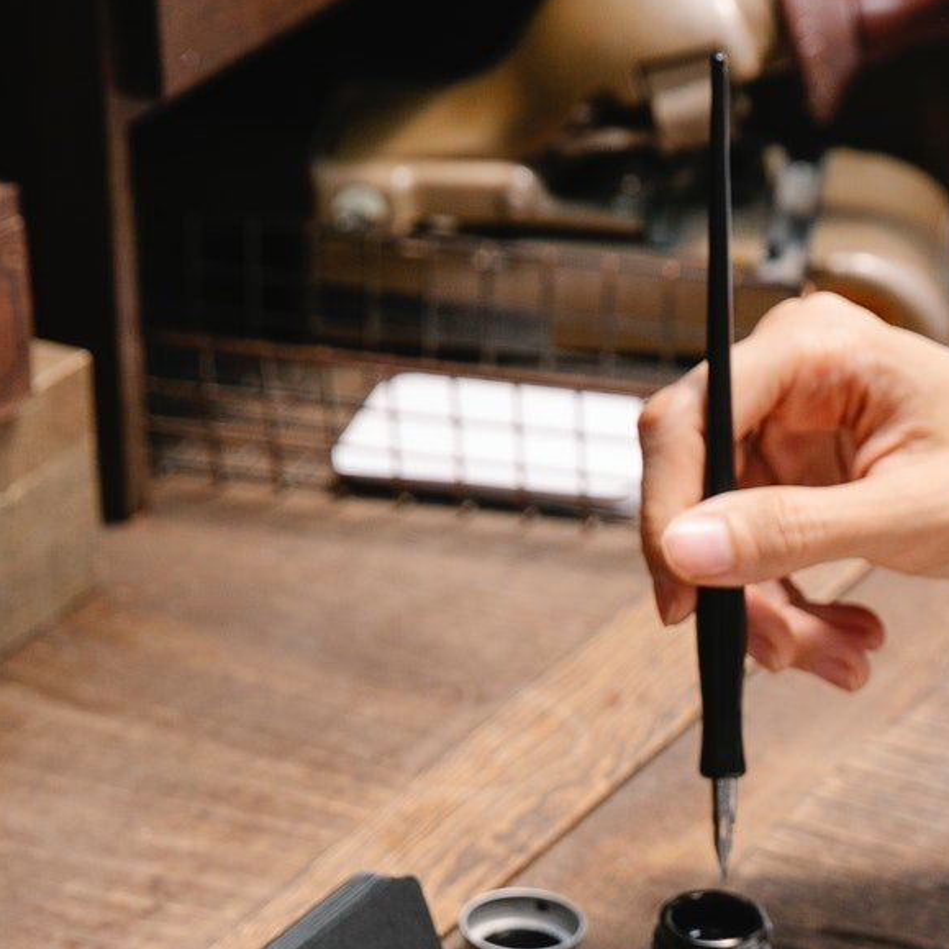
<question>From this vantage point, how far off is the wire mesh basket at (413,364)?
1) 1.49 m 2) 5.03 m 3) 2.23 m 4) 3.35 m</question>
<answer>1</answer>
